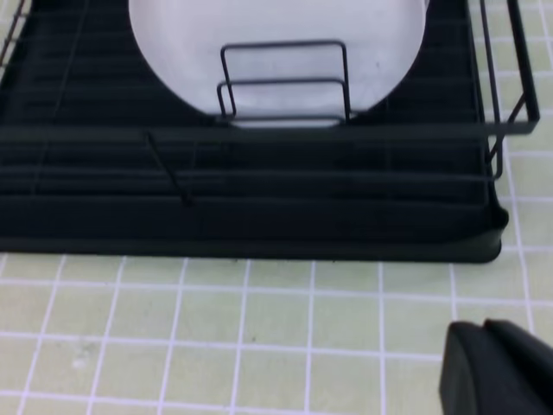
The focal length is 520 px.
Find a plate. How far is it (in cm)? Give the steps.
Pixel: (181, 35)
Edges: (149, 63), (412, 63)
Size in the image = 412 - 149 = 263 px
True size ≈ 18.0 cm
Distance from the camera = focal length * true size / size in the image = 520 * 18.0 / 263 = 35.6 cm
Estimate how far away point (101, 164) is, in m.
0.43
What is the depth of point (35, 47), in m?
0.49
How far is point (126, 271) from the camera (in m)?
0.40
